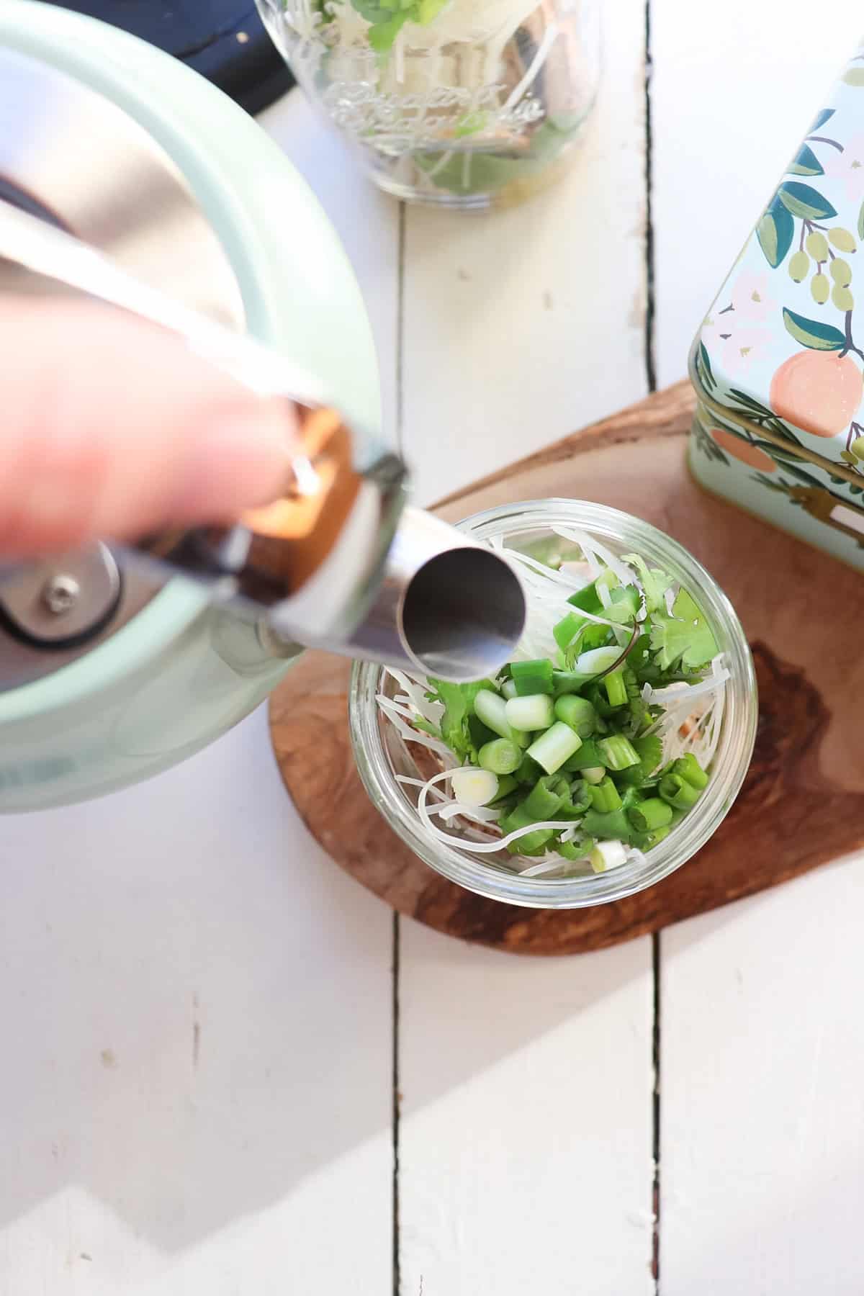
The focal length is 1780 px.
what depth is the kettle spout at column 434, row 607 at
In centimeters, please. Tell me briefly.
Maybe 32.2 cm.
From the camera, how far is the green herb leaf at column 683, row 635? In centimeters, please. Answer in a sentence.
I'd say 40.2 cm.
How far from the camera would you say the glass mason jar at column 500, row 865 is? In centimeters, please. Tell me briefly.
42.0 cm.
What depth would a depth sensor at the camera report for the spot at pixel column 840, row 953? In centimeters, please. Answer in a sentence.
The depth is 45.7 cm.
Could you figure out which of the spot at pixel column 314, row 596 and the spot at pixel column 142, row 873 is farther away? Answer in a sentence.
The spot at pixel column 142, row 873, it's more distant.
How much is the distance from the spot at pixel column 840, row 953 to the kettle spout at column 434, row 607? In centimeters, please. Tell me briefly.
About 19.1 cm, straight-line.
Tell me if the spot at pixel column 424, row 93 is nearer to the camera than 58 cm. (Y/N)
Y.
How far apart are the green herb leaf at column 683, row 635 and the glass mason jar at column 500, row 865 in real space, point to point? In centimeters, please. Tell me briefly.
Close to 7.0 cm.
